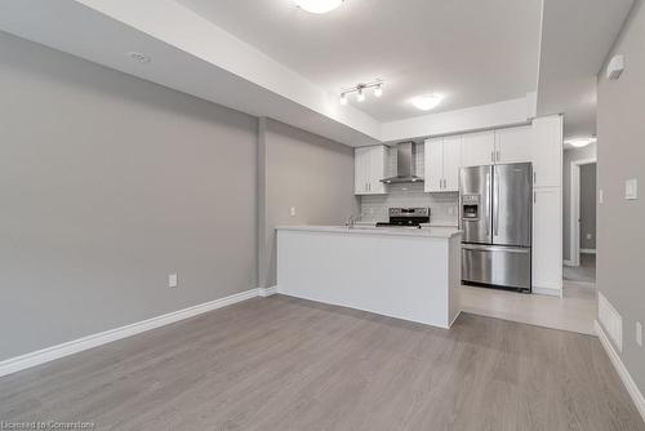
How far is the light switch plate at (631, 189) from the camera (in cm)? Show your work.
Edges: (631, 178), (631, 200)
Actual span ~ 13.3 cm
Span in pixels = 200 - 178 = 22 px
Focal length ~ 310 px
Distance = focal length * actual span / span in pixels = 310 * 13.3 / 22 = 187.4 cm
